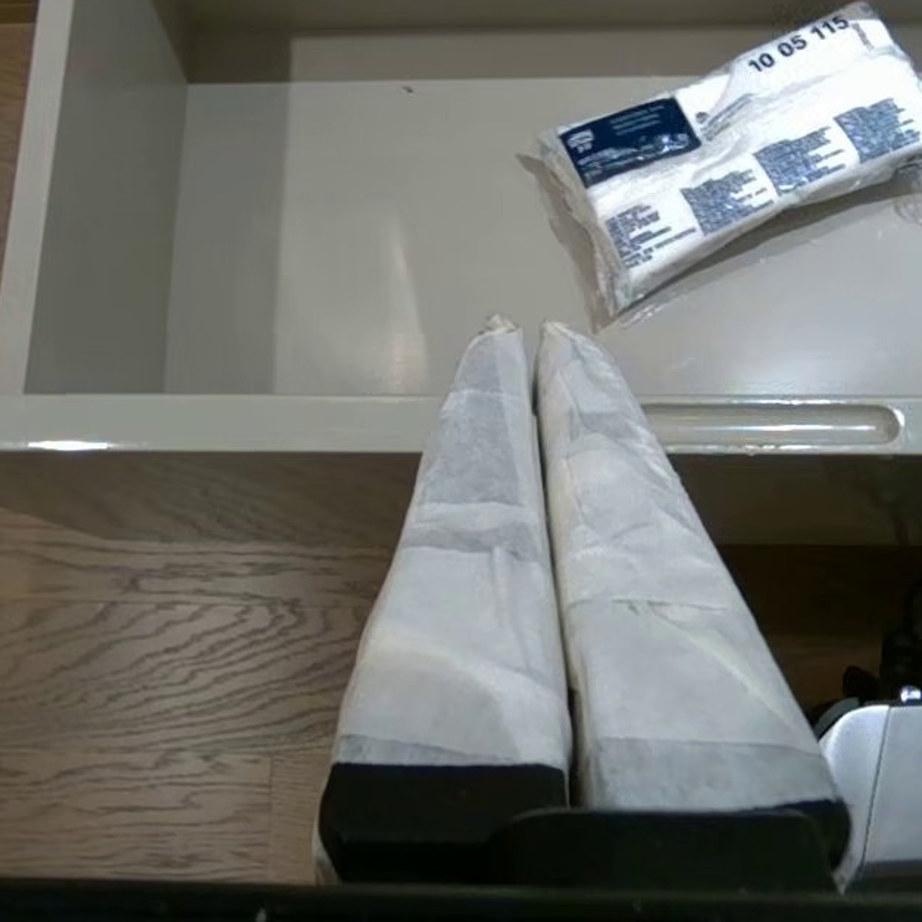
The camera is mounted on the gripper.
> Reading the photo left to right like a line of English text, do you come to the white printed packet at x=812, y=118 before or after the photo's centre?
After.
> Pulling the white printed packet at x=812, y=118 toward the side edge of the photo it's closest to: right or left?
Right.
